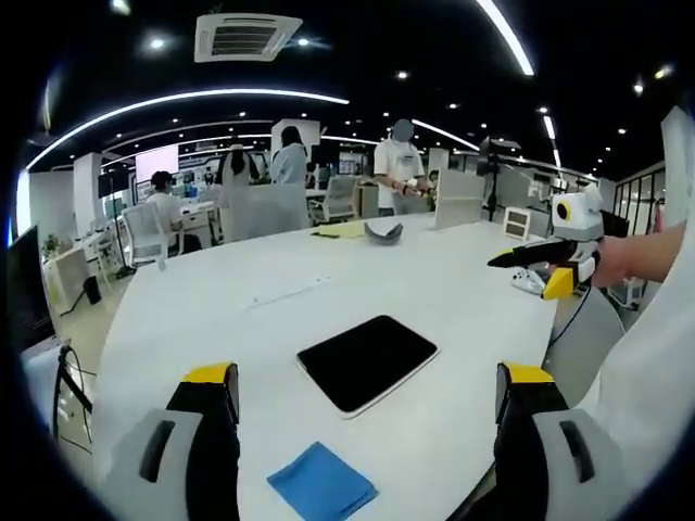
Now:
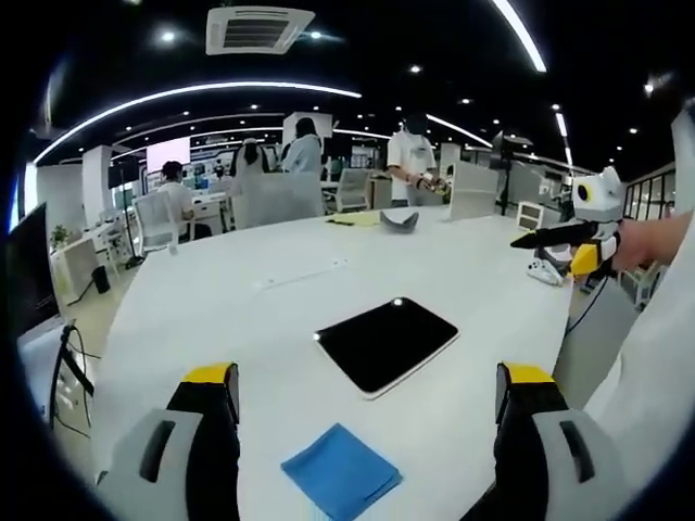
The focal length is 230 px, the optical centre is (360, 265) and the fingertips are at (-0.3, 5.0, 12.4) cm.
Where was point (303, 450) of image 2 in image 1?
[287, 466]
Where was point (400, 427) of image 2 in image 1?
[376, 445]
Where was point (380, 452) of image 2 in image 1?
[357, 468]
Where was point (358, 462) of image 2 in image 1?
[337, 478]
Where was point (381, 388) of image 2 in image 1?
[359, 407]
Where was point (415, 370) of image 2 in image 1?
[393, 390]
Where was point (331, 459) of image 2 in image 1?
[312, 475]
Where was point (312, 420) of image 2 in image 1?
[294, 437]
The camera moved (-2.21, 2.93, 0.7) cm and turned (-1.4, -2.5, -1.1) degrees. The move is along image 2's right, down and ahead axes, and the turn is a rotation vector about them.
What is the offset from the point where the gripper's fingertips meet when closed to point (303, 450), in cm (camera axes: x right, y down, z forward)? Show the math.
Match in image 1: (287, 466)
Lens distortion: too large to triangulate
Estimated depth ≈ 18.8 cm
Right of the camera ≈ -6.4 cm
Down from the camera ≈ 20.8 cm
From the fingertips = (right, down, depth) − fingertips = (-6.4, 20.8, 18.8) − (-0.3, 5.0, 12.4) = (-6.1, 15.8, 6.4) cm
Between the fingers? no
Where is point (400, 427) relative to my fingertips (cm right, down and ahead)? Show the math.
Match in image 1: (376, 445)
Lens distortion: too large to triangulate
Estimated depth ≈ 23.2 cm
Right of the camera ≈ 4.9 cm
Down from the camera ≈ 20.2 cm
From the fingertips = (right, down, depth) − fingertips = (4.9, 20.2, 23.2) − (-0.3, 5.0, 12.4) = (5.2, 15.2, 10.8) cm
Between the fingers? no
